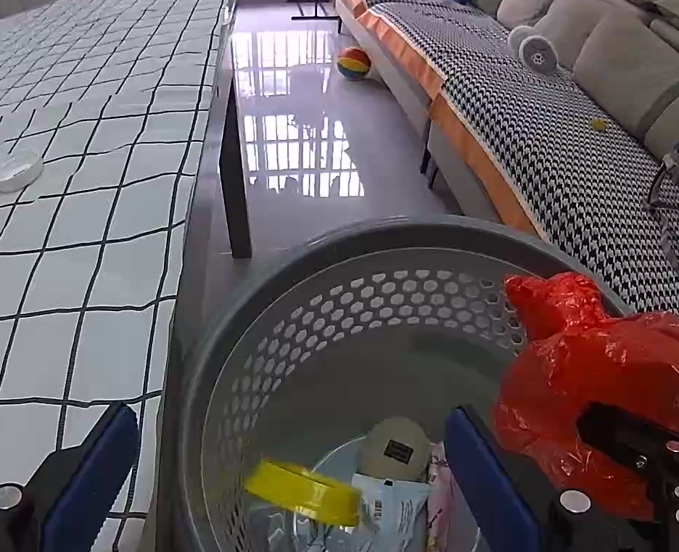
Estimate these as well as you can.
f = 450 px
How much distance separates the camera from the sofa at pixel (617,93)? -> 1064 mm or so.
Point (376,360) is it farther from camera than the grey perforated basket at pixel (350,254)? Reply YES or NO. -> YES.
